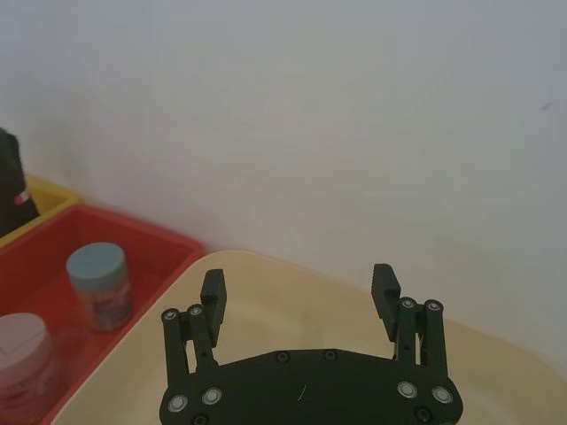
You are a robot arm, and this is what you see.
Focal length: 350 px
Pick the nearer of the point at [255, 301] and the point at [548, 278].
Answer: point at [548, 278]
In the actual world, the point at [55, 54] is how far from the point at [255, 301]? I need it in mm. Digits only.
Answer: 329
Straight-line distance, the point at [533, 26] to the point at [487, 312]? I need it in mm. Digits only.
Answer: 231
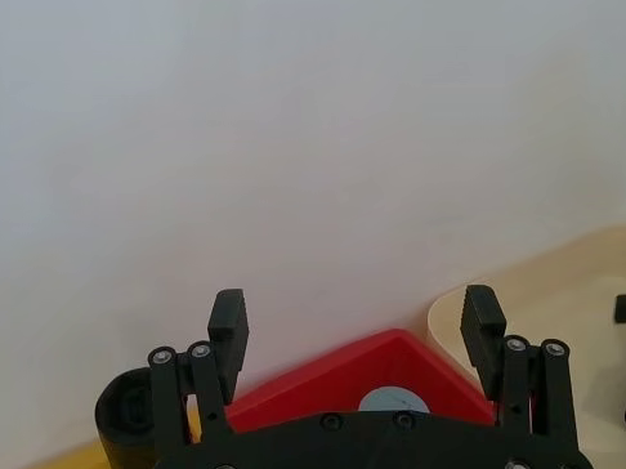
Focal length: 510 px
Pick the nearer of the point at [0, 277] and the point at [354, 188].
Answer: point at [0, 277]
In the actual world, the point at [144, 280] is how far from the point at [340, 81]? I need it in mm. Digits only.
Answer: 161
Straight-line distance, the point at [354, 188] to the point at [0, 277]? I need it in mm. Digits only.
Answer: 211
